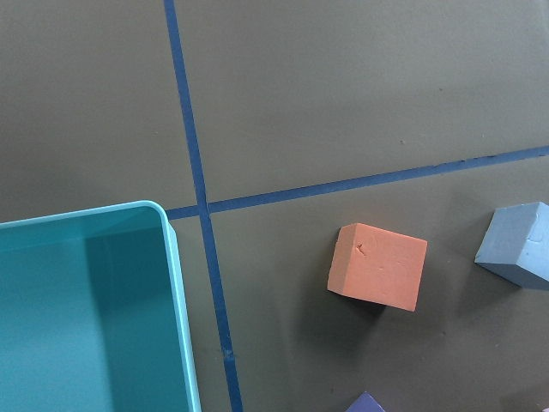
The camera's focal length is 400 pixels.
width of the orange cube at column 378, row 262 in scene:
7.6 cm.
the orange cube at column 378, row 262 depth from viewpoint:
32.9 cm.
